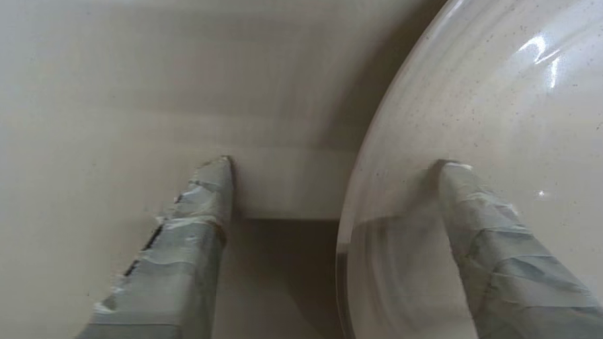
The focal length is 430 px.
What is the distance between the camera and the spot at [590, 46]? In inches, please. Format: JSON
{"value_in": 5.1}

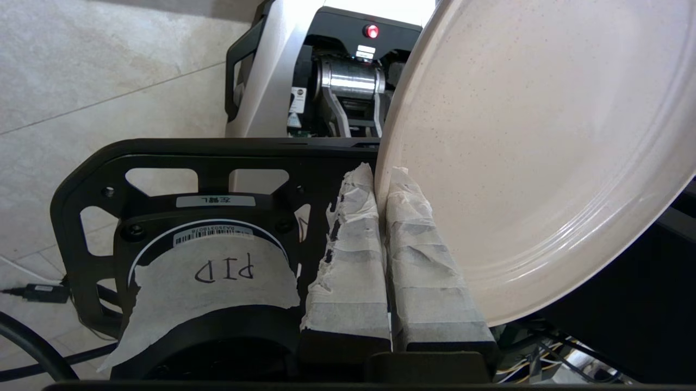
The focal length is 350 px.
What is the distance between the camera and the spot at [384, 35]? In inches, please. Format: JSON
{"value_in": 30.7}

